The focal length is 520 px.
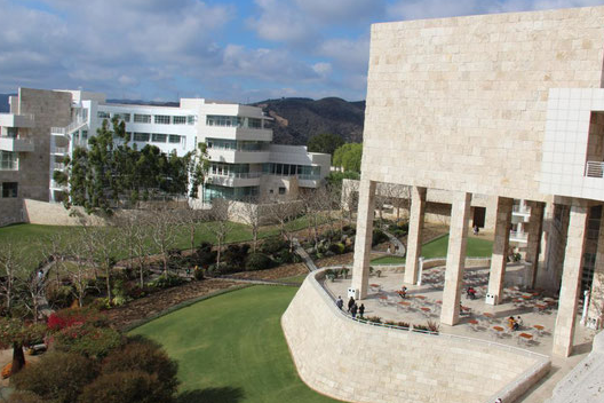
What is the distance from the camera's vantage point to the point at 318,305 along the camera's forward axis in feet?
98.5

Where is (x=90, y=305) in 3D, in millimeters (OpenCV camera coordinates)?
(-14843, 7284, 36420)

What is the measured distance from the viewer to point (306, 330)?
98.8 feet

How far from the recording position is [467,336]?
2573cm

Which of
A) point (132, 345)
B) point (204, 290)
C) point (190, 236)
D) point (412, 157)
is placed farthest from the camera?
point (190, 236)

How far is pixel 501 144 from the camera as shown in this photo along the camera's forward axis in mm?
25758

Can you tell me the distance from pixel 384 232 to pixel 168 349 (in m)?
35.3

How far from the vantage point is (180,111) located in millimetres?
75736

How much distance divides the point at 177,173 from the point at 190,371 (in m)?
42.0

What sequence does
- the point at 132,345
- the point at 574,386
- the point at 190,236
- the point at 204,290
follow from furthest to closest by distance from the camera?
the point at 190,236 > the point at 204,290 > the point at 132,345 > the point at 574,386

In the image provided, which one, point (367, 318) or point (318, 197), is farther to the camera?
point (318, 197)

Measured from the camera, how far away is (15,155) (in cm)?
6874

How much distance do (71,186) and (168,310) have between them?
3117cm

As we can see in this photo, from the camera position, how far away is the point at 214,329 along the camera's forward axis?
34.2m

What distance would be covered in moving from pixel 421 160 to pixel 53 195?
5754 cm

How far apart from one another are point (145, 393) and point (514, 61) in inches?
875

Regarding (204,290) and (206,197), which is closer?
(204,290)

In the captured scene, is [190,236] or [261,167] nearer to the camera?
[190,236]

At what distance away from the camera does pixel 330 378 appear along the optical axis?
25891 mm

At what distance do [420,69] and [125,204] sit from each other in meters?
46.7

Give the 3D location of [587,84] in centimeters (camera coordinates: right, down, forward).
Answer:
(1278, -525, 2335)

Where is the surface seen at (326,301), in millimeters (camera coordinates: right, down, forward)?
(1396, 5684, 29426)

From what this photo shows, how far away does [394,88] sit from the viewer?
1150 inches
